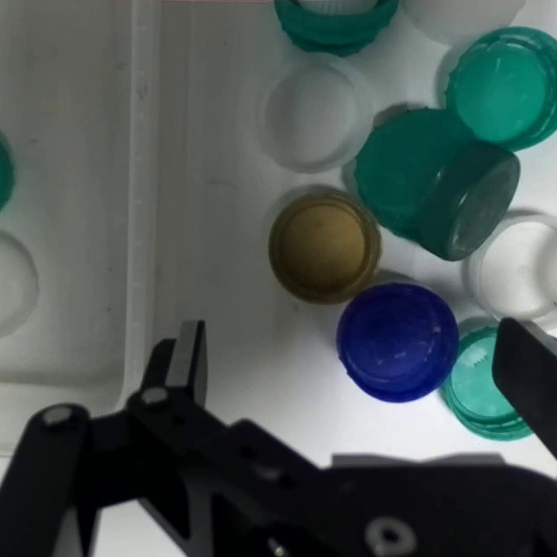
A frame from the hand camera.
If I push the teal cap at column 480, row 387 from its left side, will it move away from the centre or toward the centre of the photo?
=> Away from the centre.
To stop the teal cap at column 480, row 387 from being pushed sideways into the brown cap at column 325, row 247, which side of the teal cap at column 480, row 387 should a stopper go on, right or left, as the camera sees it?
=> Left.
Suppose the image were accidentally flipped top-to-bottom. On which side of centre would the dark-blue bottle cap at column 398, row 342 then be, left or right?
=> Right.
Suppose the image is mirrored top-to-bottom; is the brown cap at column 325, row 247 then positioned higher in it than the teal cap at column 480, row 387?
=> No.
